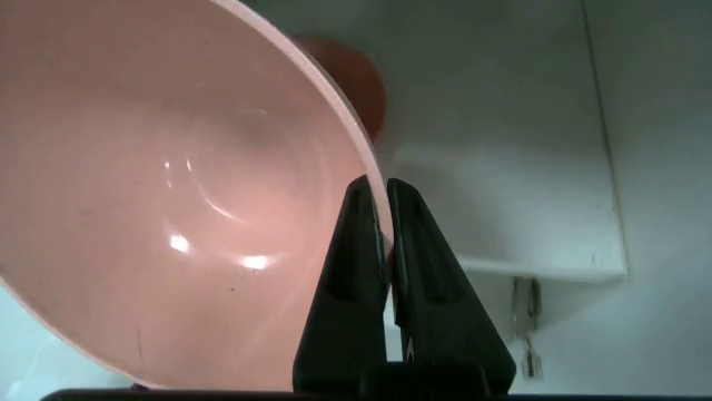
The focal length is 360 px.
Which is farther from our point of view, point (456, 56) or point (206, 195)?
point (456, 56)

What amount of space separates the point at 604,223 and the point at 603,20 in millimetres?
159

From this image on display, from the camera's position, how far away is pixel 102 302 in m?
0.145

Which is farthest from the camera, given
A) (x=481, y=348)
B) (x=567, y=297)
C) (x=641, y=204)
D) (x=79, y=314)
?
(x=567, y=297)

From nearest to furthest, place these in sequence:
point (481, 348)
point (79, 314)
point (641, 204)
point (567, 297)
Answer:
point (481, 348)
point (79, 314)
point (641, 204)
point (567, 297)

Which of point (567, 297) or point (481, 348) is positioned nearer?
point (481, 348)

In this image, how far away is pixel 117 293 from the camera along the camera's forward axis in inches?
5.87

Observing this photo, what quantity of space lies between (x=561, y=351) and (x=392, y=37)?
1.042ft

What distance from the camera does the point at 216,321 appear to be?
0.511 ft

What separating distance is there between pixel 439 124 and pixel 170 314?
225 millimetres

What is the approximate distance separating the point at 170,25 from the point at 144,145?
0.056m

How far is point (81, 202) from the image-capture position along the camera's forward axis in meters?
0.146

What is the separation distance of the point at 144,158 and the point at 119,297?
0.193ft

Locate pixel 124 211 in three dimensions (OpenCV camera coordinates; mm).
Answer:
(-98, 5, 156)

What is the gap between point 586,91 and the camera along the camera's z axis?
279 millimetres

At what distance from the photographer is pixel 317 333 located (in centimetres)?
7.4

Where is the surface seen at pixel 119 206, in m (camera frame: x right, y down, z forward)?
(-0.100, 0.003, 0.155)

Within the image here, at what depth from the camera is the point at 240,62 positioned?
0.418 feet

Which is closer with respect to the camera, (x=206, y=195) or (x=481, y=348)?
(x=481, y=348)

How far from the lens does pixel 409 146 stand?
279 mm

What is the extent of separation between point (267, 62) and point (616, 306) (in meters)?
0.237

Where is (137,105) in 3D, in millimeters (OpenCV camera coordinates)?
(-86, -38, 144)

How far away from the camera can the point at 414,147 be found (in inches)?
10.95
